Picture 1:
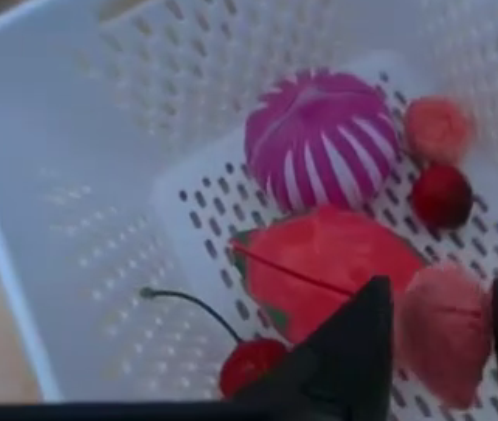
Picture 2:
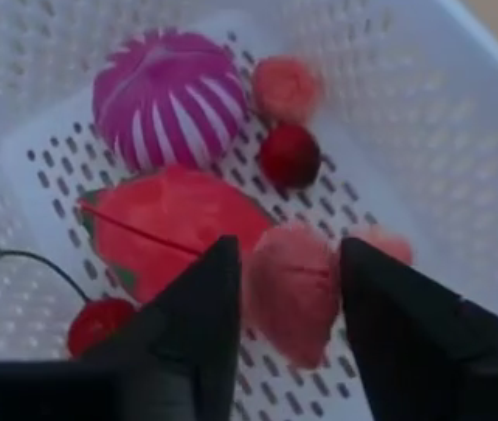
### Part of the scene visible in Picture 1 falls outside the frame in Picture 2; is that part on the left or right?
left

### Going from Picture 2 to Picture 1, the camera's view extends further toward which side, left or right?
left

